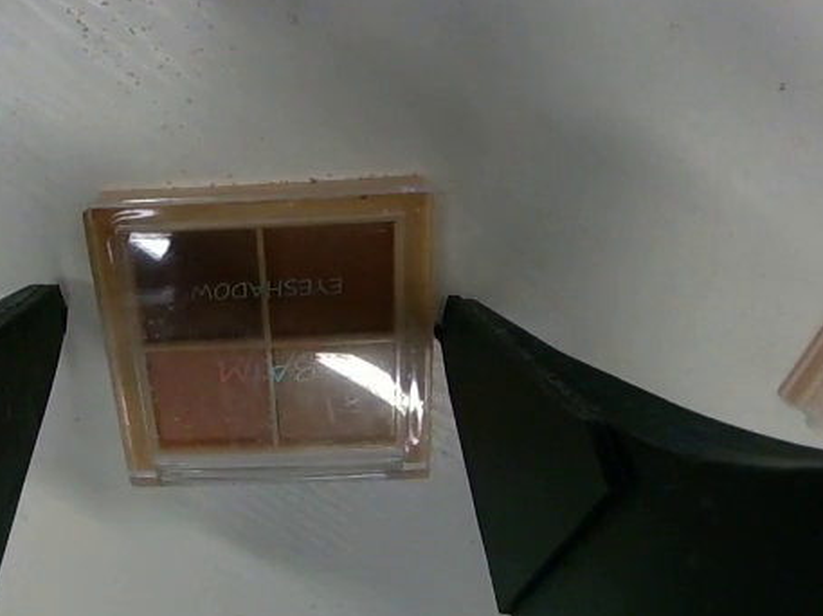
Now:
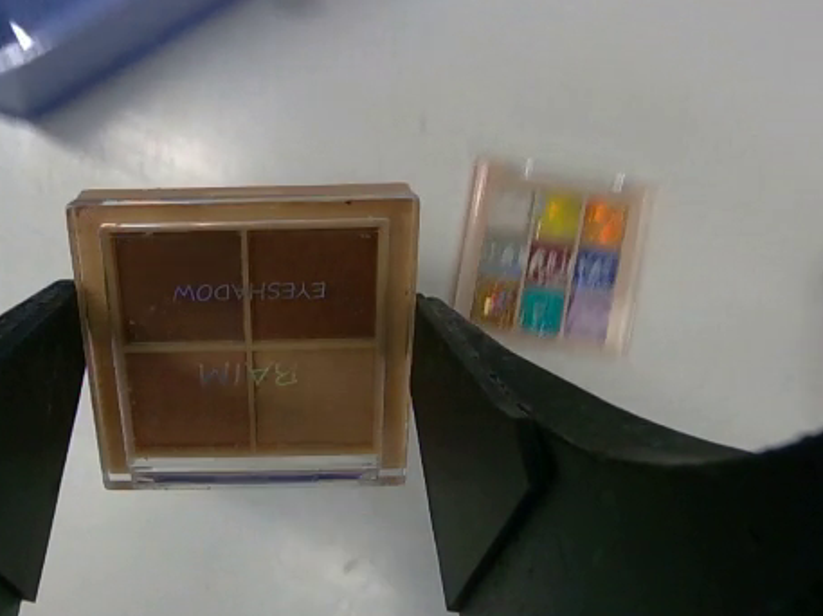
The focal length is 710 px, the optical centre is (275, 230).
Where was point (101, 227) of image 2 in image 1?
moved
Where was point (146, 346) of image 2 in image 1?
moved
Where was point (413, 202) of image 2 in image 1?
moved
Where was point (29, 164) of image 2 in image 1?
out of view
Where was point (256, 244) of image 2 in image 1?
moved
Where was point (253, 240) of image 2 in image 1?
moved
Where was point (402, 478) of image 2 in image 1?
moved
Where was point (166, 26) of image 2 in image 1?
out of view
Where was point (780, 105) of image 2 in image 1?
out of view
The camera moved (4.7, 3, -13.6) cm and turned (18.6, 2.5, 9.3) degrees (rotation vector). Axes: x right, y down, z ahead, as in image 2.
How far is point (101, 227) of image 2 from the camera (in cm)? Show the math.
In image 1: it moved, so can't triangulate
Depth ≈ 13.9 cm
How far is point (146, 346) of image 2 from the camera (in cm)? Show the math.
In image 1: it moved, so can't triangulate
Depth ≈ 14.5 cm
